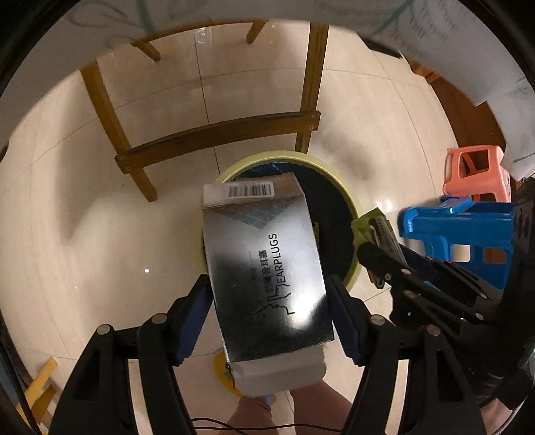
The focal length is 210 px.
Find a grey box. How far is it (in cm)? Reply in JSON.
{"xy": [264, 268], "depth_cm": 9.9}
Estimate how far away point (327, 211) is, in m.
0.341
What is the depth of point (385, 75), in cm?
60.0
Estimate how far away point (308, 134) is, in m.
0.413
